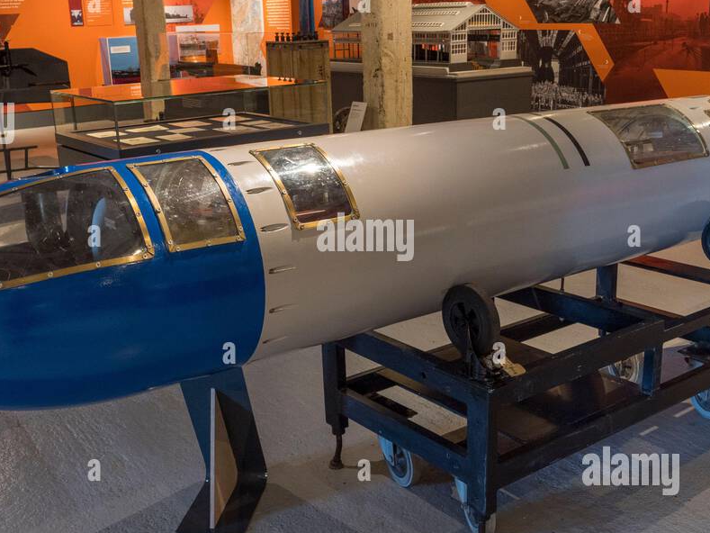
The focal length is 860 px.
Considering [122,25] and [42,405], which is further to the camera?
[122,25]

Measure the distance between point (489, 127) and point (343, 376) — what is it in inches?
55.0

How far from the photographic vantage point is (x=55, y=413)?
4.74 m

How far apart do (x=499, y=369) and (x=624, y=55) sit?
11.1 meters

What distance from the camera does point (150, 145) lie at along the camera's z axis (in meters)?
6.85

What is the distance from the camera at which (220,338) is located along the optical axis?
328 cm

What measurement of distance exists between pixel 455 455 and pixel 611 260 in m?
1.57

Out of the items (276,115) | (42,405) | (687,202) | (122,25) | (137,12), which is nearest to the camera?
(42,405)

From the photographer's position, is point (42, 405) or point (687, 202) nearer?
point (42, 405)

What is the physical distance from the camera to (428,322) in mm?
5997

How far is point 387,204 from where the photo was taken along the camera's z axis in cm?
355

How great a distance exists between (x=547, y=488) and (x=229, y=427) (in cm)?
147

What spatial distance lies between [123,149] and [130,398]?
2573 mm

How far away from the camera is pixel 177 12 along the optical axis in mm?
17340

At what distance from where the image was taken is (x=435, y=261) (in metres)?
3.64

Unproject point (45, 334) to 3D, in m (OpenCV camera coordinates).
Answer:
(-1.08, 0.24, 2.99)

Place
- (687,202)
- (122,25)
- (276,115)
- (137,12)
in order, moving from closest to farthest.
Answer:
(687,202) < (276,115) < (137,12) < (122,25)

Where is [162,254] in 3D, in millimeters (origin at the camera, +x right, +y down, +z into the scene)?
(-699, -44, 3127)

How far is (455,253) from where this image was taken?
3.69 metres

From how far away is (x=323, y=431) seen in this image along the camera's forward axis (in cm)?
448

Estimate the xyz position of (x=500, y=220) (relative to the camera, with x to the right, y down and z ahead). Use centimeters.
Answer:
(65, -20, 380)

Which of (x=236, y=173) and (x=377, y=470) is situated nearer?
(x=236, y=173)

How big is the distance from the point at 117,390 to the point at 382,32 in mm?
5097
